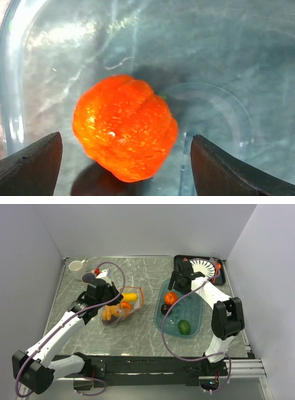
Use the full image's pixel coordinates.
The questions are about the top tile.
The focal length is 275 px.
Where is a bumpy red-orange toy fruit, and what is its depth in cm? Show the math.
Position in the image: (125, 125)
Opposite edges: (86, 92), (164, 160)
Size in the image = √((164 − 86)² + (160 − 92)²) = 103 px
Physical size ≈ 7.1 cm
Depth = focal length × physical size / size in the image = 275 × 7.1 / 103 = 19.0 cm
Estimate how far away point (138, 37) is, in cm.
22.3
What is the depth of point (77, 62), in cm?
24.2
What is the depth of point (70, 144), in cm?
27.2
